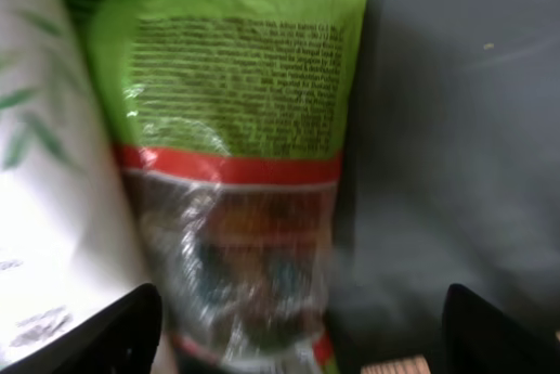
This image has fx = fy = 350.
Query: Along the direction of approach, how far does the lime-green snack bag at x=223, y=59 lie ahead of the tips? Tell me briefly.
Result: Approx. 2.9 centimetres.
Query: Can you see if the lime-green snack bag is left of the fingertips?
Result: yes
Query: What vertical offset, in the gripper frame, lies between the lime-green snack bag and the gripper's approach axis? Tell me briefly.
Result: Target offset 6.0 centimetres up.
